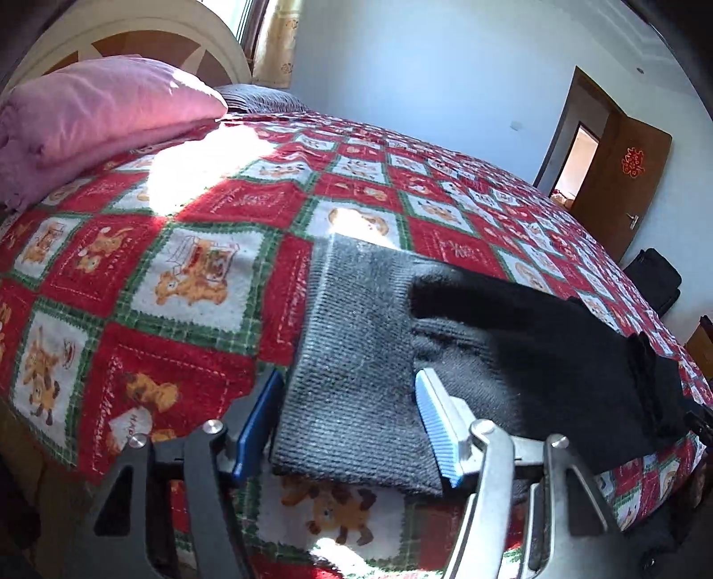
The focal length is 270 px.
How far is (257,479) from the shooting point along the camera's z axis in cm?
8.9

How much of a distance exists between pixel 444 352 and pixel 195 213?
204 millimetres

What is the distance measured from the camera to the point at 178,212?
180mm

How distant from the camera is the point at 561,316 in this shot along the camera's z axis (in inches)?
6.79

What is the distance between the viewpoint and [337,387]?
0.318 feet

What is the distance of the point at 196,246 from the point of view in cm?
15.8

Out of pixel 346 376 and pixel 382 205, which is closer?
pixel 346 376

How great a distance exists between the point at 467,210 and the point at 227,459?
0.40 m

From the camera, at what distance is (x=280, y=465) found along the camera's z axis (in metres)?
0.08

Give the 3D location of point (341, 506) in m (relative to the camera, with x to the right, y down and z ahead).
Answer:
(-0.003, 0.083, 0.090)

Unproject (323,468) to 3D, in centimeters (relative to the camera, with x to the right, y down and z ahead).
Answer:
(-0.8, 5.3, 7.6)

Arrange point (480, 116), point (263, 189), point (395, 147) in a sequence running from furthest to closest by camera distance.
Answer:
1. point (480, 116)
2. point (395, 147)
3. point (263, 189)

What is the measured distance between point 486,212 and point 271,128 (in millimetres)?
494

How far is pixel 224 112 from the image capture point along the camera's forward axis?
52.6 centimetres

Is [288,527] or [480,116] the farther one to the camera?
[480,116]

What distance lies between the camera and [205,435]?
0.212 feet

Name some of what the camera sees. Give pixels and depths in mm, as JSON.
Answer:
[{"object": "quilt", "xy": [147, 249], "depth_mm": 147}]

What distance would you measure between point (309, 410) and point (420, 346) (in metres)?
0.07
